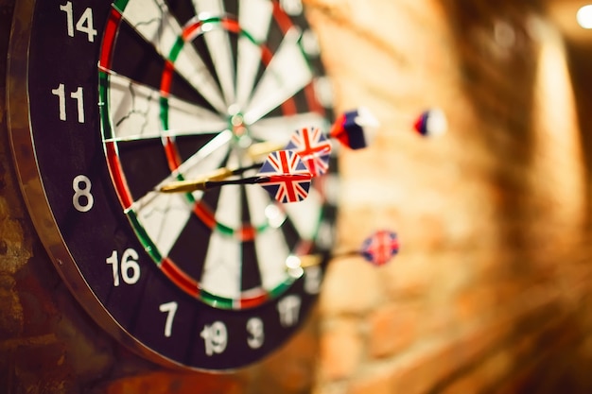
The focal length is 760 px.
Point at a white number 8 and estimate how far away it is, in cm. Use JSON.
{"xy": [82, 194], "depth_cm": 60.0}
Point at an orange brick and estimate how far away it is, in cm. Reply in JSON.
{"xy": [340, 351], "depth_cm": 92.6}
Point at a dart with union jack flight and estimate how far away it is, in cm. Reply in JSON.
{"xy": [269, 177], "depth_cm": 57.7}
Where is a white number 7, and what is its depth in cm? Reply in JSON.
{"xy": [169, 316], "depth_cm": 66.6}
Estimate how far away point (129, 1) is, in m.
0.65
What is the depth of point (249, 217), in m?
0.77
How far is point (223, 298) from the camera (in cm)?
72.3
